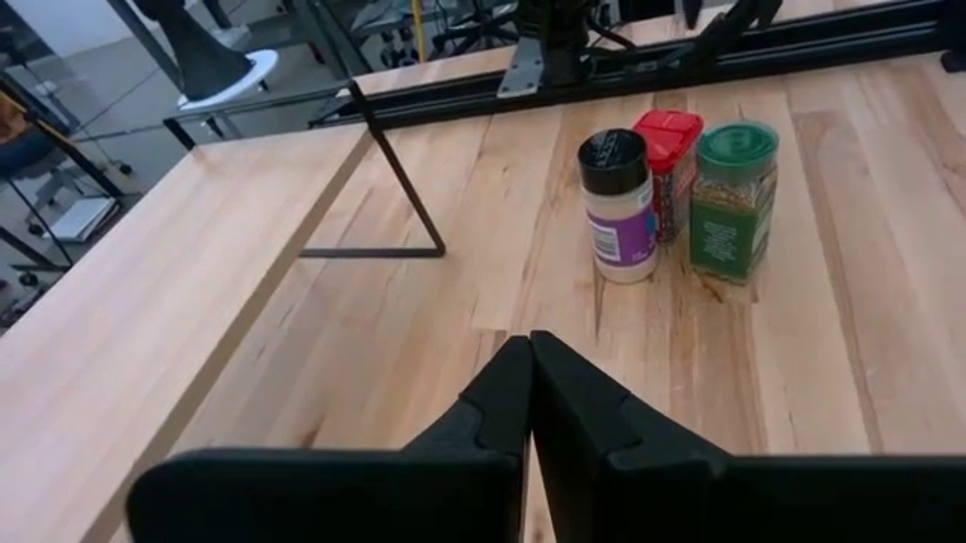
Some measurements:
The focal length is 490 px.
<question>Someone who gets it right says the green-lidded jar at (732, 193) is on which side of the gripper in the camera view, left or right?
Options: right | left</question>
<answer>right</answer>
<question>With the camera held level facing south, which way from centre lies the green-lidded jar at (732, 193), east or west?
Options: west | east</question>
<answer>west</answer>
